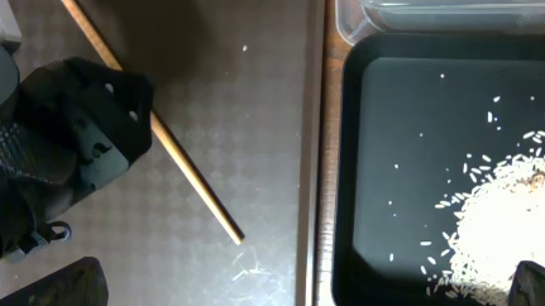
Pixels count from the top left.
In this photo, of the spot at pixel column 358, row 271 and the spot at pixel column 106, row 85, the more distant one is the spot at pixel column 358, row 271.
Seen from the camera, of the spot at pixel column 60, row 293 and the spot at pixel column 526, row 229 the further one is the spot at pixel column 526, row 229.
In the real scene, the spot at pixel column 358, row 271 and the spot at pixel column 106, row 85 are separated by 208mm, point to point.
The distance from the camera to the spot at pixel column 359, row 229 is 292mm.
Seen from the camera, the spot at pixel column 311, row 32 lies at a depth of 289mm.
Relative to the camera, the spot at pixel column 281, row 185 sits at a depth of 305mm.
